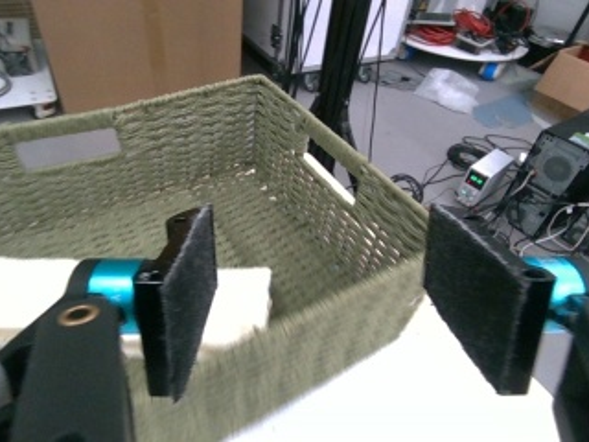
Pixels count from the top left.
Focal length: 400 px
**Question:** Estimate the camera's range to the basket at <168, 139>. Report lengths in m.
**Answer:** It's about 0.381 metres away.

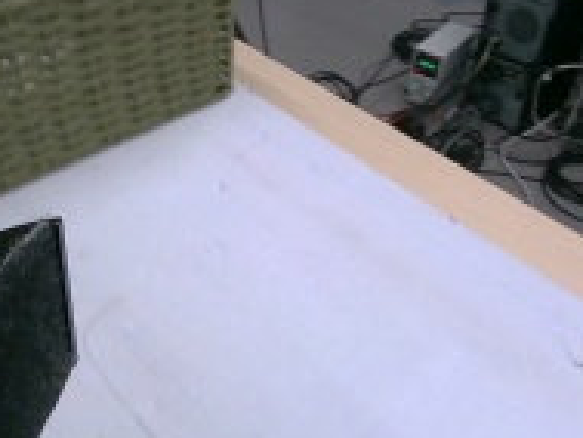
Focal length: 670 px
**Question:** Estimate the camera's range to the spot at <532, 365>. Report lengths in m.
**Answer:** It's about 0.344 metres away.

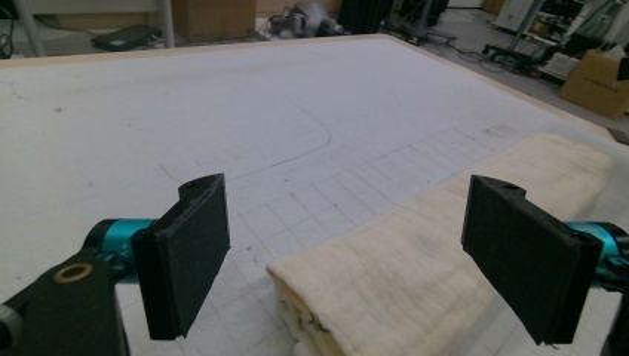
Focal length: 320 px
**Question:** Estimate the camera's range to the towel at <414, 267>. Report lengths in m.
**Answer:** It's about 0.157 metres away.

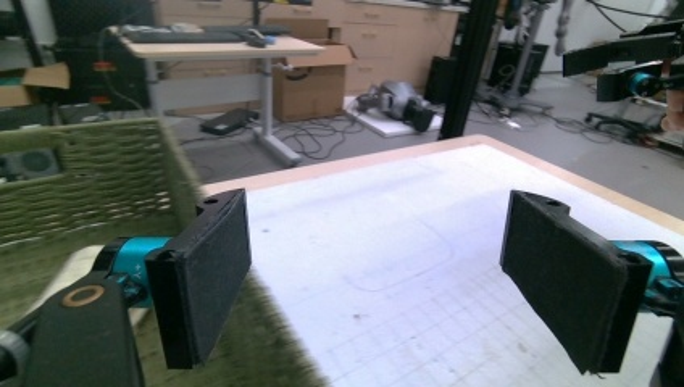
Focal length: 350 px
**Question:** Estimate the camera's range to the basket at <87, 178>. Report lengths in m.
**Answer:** It's about 0.350 metres away.

